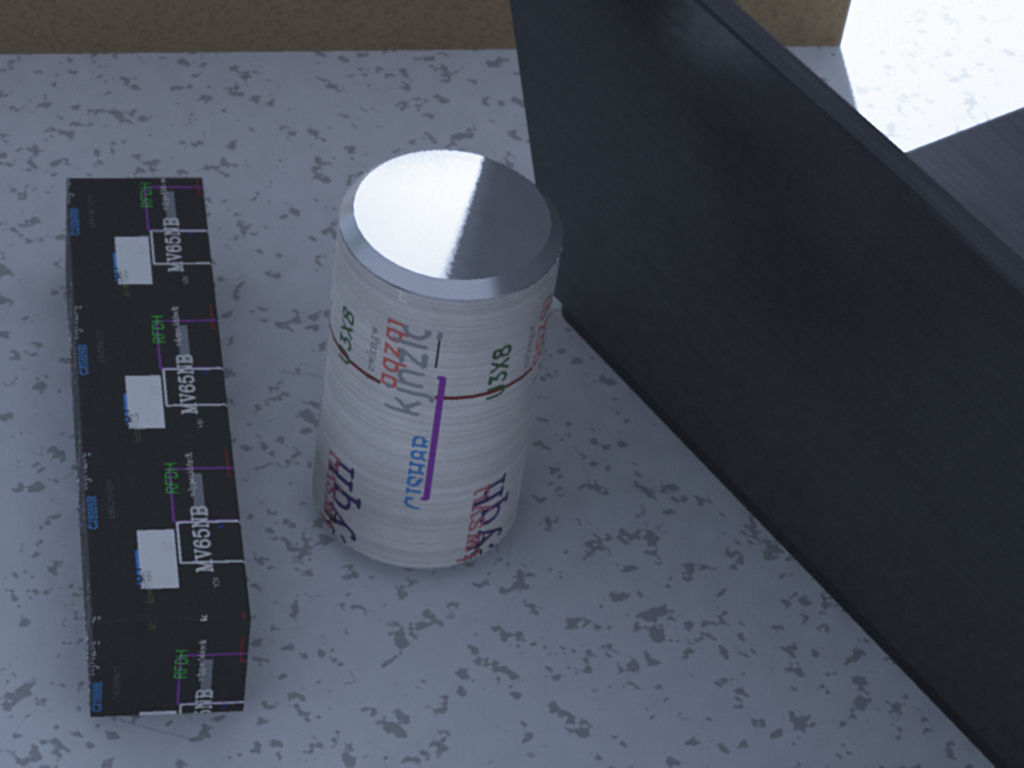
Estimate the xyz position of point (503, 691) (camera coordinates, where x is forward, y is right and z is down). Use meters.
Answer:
(0.872, -0.003, 0.093)

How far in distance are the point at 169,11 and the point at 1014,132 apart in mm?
319

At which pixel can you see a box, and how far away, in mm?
[153,452], 867 mm

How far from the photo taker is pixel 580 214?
3.045 feet

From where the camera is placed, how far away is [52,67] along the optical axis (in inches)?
41.88

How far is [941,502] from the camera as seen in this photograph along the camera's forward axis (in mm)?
803

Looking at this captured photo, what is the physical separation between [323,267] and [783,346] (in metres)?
0.22

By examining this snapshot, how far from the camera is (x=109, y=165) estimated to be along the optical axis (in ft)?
3.37

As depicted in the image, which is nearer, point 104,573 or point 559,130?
point 104,573

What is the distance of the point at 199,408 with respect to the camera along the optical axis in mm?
883

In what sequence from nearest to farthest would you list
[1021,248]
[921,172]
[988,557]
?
[921,172]
[988,557]
[1021,248]

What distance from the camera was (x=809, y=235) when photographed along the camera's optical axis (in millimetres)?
785

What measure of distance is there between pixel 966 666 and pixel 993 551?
0.07m

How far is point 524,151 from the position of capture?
3.480 ft

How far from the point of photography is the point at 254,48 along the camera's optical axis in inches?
42.66

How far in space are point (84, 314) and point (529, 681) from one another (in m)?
0.18

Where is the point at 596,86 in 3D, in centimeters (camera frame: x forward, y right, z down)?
(85.9, 2.5, -8.9)

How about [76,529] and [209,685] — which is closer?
[209,685]
